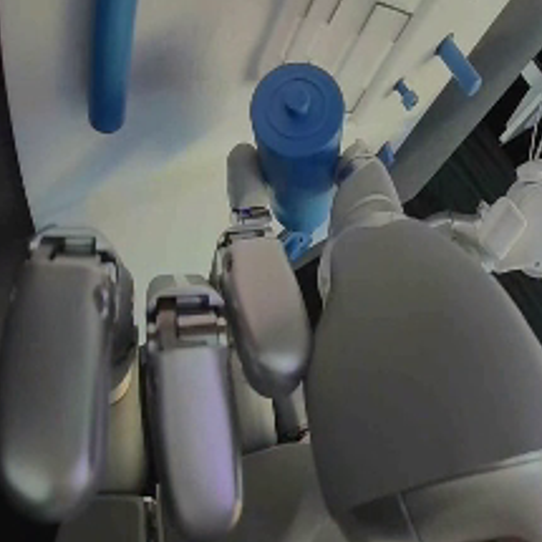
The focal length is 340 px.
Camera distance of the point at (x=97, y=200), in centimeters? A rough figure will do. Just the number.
16
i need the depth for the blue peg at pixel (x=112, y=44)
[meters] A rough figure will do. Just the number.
0.09
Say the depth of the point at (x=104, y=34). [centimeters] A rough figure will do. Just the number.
9
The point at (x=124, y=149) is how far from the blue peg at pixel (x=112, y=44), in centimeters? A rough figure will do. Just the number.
6
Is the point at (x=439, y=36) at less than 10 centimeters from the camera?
nope
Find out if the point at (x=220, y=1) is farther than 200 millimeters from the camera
nope
